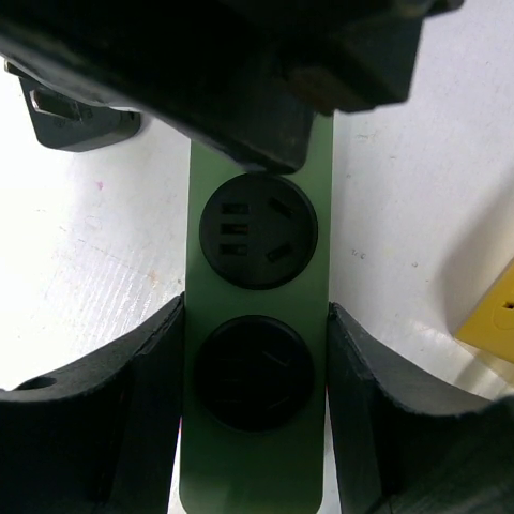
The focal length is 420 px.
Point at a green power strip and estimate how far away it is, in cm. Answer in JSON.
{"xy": [235, 471], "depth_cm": 13.1}
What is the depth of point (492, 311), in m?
0.142
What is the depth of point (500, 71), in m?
0.159
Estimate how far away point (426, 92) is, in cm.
16.0
